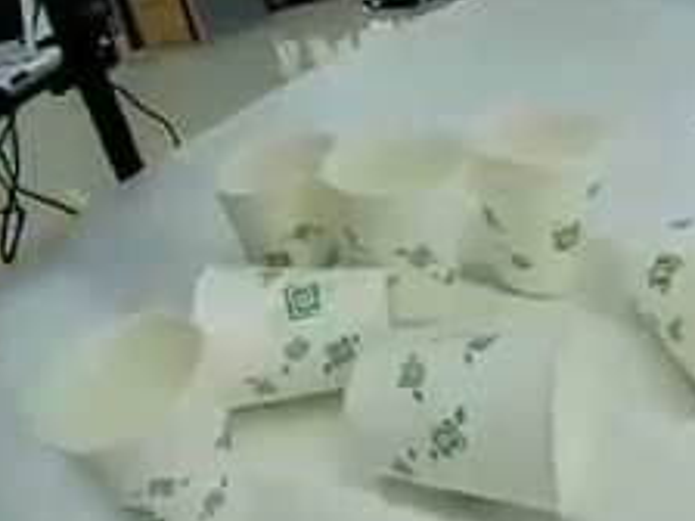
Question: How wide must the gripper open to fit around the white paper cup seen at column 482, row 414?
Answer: 0.057m

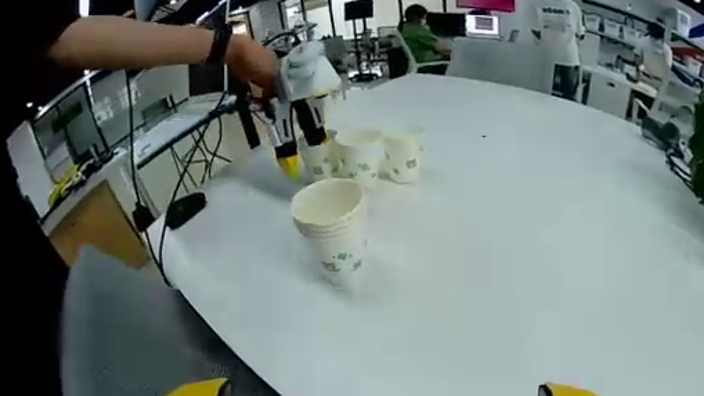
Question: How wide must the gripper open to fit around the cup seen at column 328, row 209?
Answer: 0.057m

